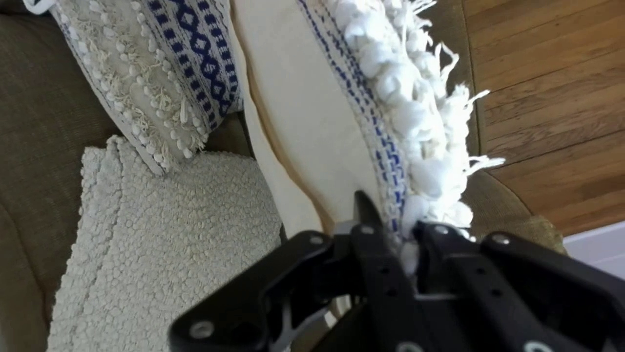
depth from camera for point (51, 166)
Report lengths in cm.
Around 52 centimeters.
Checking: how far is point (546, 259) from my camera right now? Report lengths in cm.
Point (546, 259) sits about 11 centimeters away.
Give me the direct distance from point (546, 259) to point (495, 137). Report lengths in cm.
Estimated: 129 centimeters.
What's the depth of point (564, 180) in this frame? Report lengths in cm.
Close to 127 centimeters.
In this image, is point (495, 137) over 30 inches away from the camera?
yep
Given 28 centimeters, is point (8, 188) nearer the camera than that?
nope
